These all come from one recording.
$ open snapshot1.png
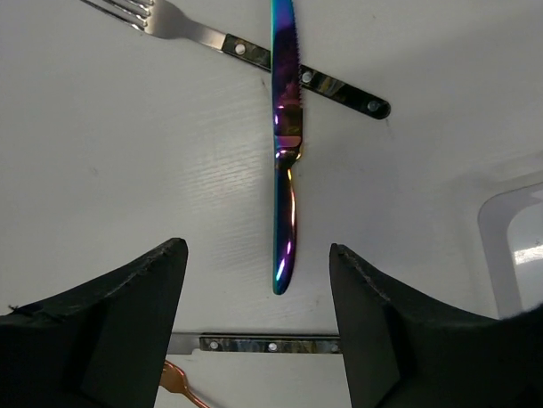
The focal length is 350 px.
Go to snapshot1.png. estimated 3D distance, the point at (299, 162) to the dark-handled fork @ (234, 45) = 9 centimetres
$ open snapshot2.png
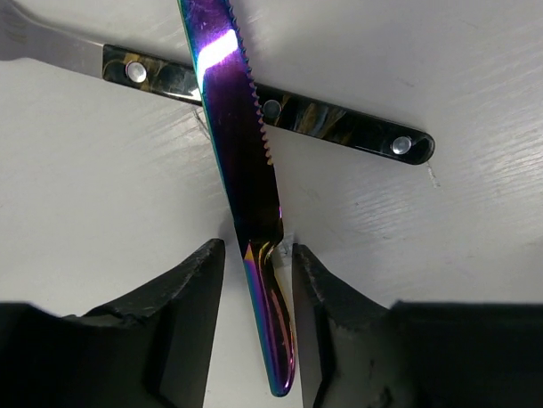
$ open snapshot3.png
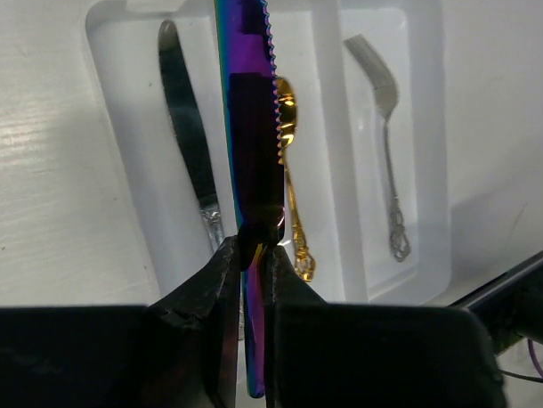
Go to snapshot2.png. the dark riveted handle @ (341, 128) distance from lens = 12 centimetres
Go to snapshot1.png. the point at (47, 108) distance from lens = 26 centimetres
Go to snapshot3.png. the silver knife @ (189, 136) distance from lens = 23 centimetres
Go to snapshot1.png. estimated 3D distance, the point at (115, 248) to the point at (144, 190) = 5 centimetres
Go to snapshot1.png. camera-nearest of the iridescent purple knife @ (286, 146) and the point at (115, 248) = the iridescent purple knife @ (286, 146)
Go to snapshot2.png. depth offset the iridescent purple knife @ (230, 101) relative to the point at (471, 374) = 8 centimetres
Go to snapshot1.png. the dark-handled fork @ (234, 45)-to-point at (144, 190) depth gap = 3 centimetres
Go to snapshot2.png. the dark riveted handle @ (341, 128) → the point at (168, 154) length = 7 centimetres
